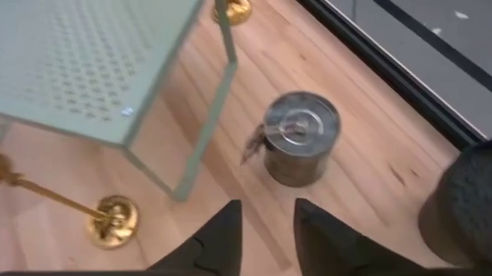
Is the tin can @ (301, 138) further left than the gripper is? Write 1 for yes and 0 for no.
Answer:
0
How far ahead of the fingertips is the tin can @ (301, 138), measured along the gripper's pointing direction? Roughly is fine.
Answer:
18 centimetres
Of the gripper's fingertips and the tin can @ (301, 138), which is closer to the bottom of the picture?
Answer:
the gripper's fingertips
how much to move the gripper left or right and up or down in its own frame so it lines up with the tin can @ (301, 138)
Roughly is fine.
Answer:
right: 5 centimetres / down: 2 centimetres
